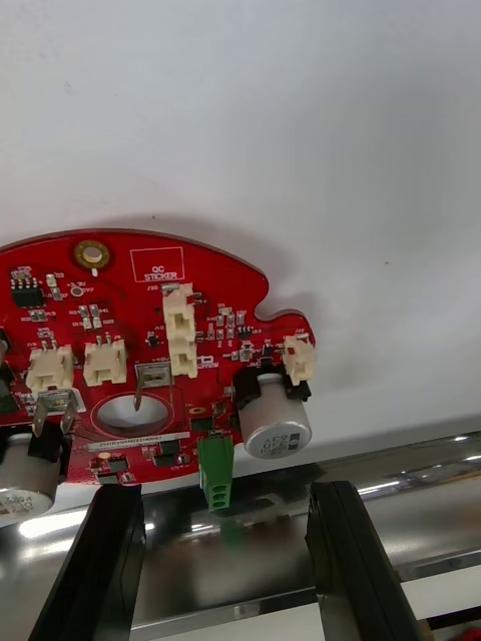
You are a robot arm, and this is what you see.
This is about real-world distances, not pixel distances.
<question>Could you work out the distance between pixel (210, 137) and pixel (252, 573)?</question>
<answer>Somewhere around 4.9 inches.</answer>
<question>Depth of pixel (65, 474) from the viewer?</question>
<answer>4.0 inches or so.</answer>
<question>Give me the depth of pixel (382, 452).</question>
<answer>It's 5.4 inches away.</answer>
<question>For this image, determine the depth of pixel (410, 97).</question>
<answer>It's roughly 3.1 inches from the lens.</answer>
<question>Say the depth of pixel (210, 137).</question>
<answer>Pixel (210, 137) sits about 3.0 inches away.</answer>
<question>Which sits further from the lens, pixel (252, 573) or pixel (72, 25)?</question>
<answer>Pixel (252, 573) is farther.</answer>
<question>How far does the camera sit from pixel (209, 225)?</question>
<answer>Approximately 3.4 inches.</answer>
